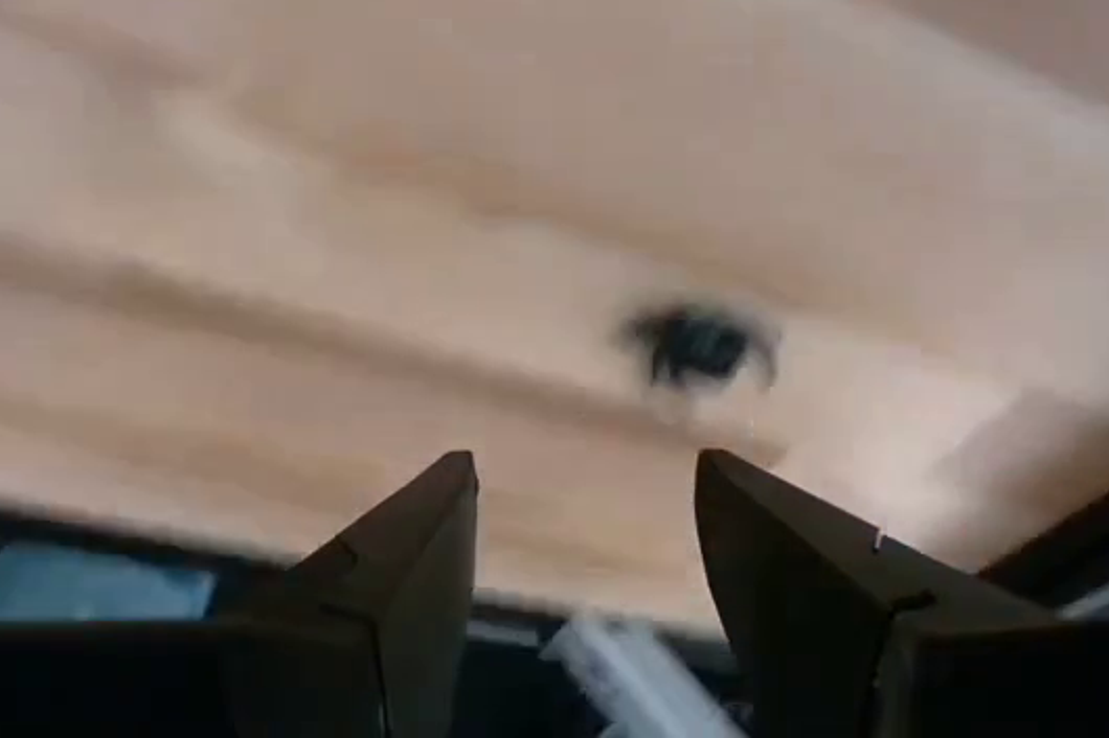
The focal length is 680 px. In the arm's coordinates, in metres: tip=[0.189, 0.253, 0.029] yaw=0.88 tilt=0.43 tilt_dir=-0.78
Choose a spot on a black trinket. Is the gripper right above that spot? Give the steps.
Black trinket: at (697, 346)
Going straight down, the gripper lands at: (592, 328)
Error right in the picture: about 0.020 m
Error up in the picture: about -0.003 m
Picture right, in the arm's axes = (cos(yaw), sin(yaw)) = (cos(0.88), sin(0.88)) = (0.637, 0.771)
Picture up, in the arm's axes = (-sin(yaw), cos(yaw)) = (-0.771, 0.637)
Move = error right * picture right + error up * picture up = 0.020 * (0.637, 0.771) + (-0.003) * (-0.771, 0.637) = (0.015, 0.014) m
Target = tip + move = (0.189, 0.253) + (0.015, 0.014) = (0.204, 0.267) m
Length of the move = sqrt(0.015^2 + 0.014^2) = 0.021 m
Lined up (within 0.02 m)? 0.021 >= 0.02, so no
